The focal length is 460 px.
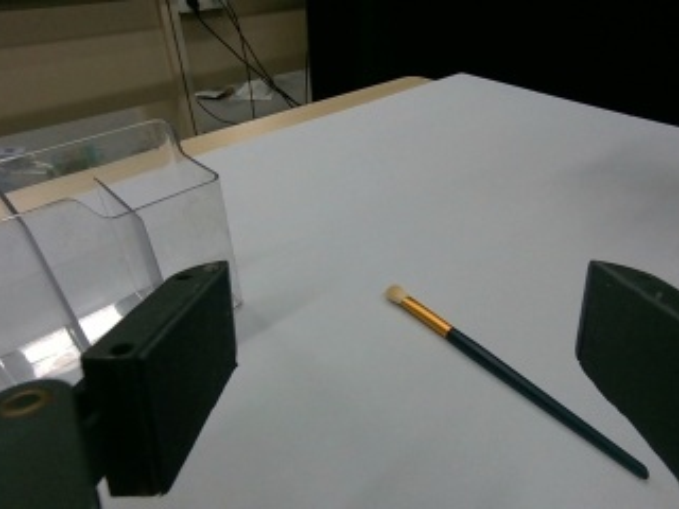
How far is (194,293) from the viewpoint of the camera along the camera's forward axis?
0.268 feet

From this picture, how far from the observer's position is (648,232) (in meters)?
0.34

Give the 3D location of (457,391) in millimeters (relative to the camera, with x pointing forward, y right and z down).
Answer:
(239, 62, 72)

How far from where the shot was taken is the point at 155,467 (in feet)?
0.23

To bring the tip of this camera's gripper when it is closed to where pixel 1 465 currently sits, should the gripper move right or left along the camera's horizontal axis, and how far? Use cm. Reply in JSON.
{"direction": "left", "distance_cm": 5.4}

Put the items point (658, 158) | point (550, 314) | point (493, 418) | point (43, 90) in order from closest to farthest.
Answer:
point (493, 418) < point (550, 314) < point (658, 158) < point (43, 90)

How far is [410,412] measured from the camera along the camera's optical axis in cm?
22.9

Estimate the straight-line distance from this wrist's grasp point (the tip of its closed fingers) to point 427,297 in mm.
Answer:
191

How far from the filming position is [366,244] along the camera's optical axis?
13.77 inches

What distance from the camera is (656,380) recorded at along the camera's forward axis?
0.234 ft

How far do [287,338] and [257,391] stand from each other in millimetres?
40

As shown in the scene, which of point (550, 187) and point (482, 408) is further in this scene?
point (550, 187)

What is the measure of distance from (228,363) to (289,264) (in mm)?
242

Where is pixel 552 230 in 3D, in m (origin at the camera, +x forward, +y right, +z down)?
(0.355, 0.170, -0.019)

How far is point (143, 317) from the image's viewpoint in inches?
2.96

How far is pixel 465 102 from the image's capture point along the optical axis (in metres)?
0.59

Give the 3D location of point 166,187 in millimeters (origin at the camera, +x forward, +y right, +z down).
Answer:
(267, -97, -38)

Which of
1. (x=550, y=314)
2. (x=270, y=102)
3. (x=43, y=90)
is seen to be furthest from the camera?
(x=270, y=102)

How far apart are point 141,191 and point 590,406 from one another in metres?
0.26

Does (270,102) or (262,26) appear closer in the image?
(262,26)

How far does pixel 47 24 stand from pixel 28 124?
30.3cm

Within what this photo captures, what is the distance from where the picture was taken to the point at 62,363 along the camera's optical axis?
21.5 cm

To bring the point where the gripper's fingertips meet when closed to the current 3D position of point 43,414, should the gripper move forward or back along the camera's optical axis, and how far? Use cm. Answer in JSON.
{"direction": "back", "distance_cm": 5.2}

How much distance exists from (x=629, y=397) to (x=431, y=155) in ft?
1.33

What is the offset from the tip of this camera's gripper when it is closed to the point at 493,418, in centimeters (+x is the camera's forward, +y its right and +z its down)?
(11.1, 5.9, 7.4)

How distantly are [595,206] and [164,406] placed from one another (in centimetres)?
39.6
